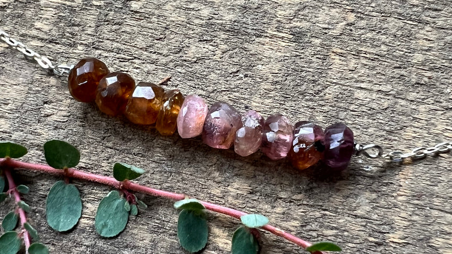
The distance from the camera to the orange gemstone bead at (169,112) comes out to 0.088 m.
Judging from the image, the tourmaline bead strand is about 0.036 m long.
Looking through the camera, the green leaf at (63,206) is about 0.087 m away.
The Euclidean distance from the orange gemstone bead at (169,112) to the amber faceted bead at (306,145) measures 0.017 m.
